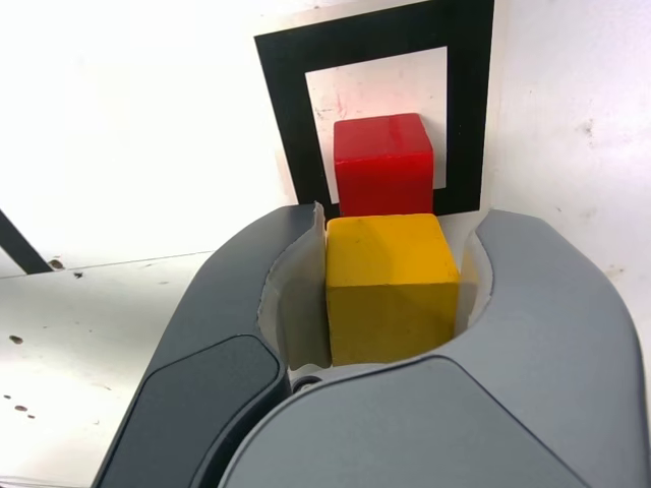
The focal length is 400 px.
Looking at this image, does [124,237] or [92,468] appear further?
[92,468]

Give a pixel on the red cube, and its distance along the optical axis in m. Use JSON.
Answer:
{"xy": [385, 163], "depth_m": 0.158}

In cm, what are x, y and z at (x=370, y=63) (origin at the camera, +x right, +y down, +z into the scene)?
(2.1, -7.8, 17.0)

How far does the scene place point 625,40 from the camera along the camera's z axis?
0.16 metres

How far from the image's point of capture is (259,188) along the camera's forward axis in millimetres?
211

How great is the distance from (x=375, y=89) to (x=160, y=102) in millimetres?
99

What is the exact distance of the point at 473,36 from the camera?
0.16 metres

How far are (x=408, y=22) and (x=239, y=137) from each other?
9.1cm

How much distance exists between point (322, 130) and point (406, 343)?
0.11 meters

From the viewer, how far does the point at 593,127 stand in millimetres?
185

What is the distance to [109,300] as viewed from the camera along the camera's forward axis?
27.2 cm

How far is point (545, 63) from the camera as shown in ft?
0.55

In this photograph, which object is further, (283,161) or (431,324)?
(283,161)

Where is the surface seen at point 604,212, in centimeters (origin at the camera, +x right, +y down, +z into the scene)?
(15.5, -1.7, 21.5)

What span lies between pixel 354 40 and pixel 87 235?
0.614ft

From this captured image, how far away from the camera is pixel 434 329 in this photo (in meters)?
0.12

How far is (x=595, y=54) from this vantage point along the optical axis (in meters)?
0.17

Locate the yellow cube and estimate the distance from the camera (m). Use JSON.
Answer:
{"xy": [390, 287], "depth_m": 0.111}

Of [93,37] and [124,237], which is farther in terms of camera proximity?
[124,237]
